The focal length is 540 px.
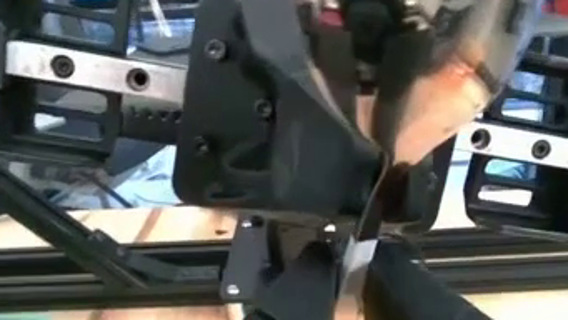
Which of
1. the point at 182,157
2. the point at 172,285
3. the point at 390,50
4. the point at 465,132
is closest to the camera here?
the point at 390,50

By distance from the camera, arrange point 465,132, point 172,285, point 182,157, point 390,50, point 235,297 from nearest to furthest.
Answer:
point 390,50
point 182,157
point 465,132
point 235,297
point 172,285

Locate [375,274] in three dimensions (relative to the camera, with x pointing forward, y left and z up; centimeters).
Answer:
(8.9, -1.5, -1.9)

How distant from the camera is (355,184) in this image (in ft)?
0.298

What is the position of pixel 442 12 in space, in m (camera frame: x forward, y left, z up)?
(0.077, -0.023, 0.021)

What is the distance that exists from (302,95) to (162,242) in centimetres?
43.0

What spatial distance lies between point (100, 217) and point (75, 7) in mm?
476

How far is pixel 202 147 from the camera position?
0.453 feet

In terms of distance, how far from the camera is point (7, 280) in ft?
1.530

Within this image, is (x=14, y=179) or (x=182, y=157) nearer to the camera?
(x=182, y=157)

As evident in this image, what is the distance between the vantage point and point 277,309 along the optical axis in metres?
0.074

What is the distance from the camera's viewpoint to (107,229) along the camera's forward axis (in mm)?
573

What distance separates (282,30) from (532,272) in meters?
0.382

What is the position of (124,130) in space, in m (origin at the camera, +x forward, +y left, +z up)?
(0.159, 0.046, 0.008)

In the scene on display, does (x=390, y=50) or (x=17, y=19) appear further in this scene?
(x=17, y=19)

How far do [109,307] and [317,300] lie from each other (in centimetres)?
41.0

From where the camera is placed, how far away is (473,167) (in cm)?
17.3

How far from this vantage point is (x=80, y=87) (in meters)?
0.155

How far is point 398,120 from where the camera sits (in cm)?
8.6

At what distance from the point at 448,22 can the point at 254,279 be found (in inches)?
14.62

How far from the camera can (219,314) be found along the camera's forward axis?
42.7 centimetres

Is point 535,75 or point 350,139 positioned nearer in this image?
point 350,139
